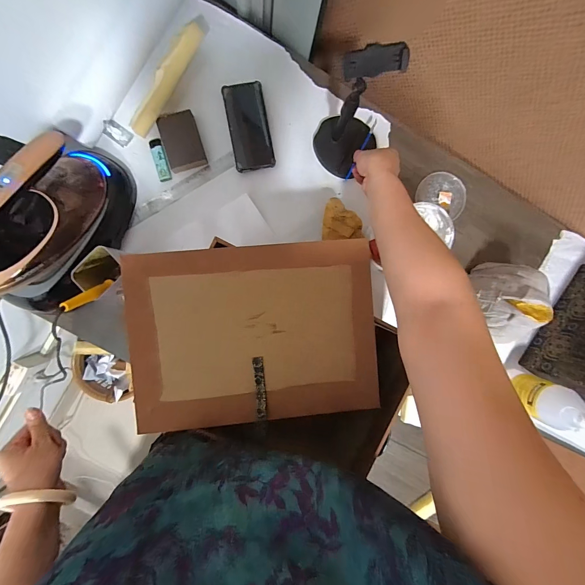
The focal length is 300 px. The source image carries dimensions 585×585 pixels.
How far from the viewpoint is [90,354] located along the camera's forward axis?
3.351 ft

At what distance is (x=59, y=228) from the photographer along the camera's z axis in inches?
18.68

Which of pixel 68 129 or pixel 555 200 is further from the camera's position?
pixel 555 200

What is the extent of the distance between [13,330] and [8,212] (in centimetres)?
48.3

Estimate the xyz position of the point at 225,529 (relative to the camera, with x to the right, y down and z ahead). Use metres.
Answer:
(-0.051, 0.180, 0.227)

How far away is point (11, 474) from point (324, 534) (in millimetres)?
416

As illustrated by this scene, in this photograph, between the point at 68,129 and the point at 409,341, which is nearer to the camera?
the point at 409,341

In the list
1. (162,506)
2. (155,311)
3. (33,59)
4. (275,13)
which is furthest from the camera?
(275,13)

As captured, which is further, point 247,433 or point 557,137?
point 557,137

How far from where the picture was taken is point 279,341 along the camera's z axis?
417 mm

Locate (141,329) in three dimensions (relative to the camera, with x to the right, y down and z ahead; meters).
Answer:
(-0.200, 0.048, 0.395)

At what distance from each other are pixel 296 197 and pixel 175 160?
9.62 inches

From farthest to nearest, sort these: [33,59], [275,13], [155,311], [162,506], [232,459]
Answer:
[275,13] > [33,59] > [155,311] > [232,459] > [162,506]

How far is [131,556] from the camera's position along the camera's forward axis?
0.21m

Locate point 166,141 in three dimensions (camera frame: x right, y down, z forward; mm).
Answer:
(-239, -285, 565)

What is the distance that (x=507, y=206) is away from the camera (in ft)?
2.04

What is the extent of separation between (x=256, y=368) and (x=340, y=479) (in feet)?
0.65

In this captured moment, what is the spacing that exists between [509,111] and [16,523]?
36.23 inches

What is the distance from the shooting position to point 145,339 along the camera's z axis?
1.304ft

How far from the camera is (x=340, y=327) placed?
1.382ft

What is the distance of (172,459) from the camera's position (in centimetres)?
33.7

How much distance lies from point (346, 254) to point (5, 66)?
23.70 inches

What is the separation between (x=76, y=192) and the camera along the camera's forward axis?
48.9cm
